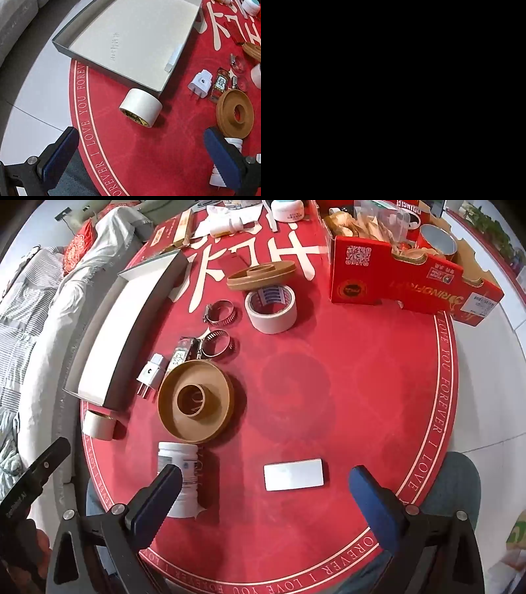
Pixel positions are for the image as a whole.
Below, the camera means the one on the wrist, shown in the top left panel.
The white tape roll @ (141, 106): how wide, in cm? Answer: about 4.5 cm
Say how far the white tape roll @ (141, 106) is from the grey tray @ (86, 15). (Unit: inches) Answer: about 8.8 in
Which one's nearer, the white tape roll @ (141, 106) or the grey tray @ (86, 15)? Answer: the white tape roll
